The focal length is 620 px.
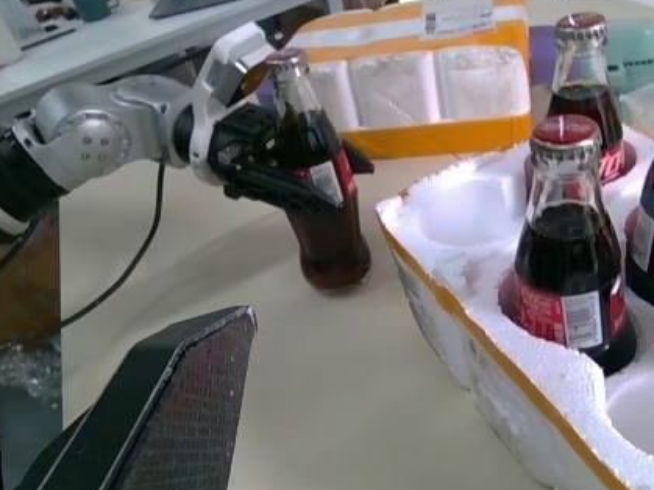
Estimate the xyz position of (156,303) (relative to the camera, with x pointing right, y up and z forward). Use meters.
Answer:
(-0.141, -0.049, 0.524)

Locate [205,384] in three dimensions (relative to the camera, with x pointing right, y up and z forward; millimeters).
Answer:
(-16, -18, 80)

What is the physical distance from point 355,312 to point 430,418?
0.380 feet

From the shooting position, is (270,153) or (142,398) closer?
(142,398)

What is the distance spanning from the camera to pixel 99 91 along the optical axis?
469mm

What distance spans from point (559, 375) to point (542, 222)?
6.5 cm

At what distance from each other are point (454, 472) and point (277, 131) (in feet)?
0.802

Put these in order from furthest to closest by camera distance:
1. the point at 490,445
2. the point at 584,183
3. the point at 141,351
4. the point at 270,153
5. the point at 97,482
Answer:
the point at 270,153, the point at 490,445, the point at 584,183, the point at 141,351, the point at 97,482

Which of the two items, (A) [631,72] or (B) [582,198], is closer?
(B) [582,198]

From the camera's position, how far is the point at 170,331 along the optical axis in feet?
0.286

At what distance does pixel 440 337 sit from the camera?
362mm

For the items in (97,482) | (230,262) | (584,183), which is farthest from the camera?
(230,262)

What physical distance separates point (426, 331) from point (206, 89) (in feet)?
0.745

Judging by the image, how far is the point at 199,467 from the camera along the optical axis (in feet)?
0.247

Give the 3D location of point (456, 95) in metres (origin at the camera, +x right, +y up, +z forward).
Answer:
(0.118, 0.135, 0.561)

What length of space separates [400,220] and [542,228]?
0.121 metres

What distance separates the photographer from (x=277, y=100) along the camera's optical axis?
1.356ft

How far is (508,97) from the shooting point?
1.829 feet

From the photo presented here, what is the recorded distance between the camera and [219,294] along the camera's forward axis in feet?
1.691

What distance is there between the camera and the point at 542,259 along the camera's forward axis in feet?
0.863

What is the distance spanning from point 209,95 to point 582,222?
283mm

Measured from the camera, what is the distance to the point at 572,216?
0.254 meters

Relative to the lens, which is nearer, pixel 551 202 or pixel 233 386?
pixel 233 386
